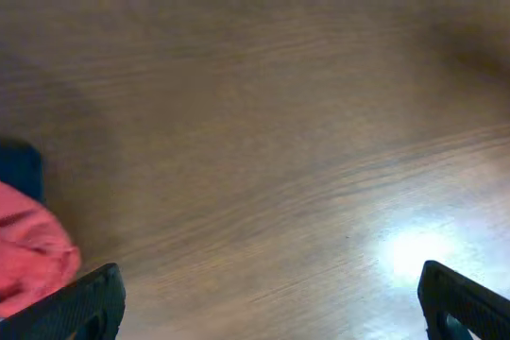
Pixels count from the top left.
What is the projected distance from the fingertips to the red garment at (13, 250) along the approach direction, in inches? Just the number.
3.5
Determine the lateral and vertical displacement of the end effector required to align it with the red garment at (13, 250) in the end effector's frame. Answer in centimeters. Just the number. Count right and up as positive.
-17.6, -6.7
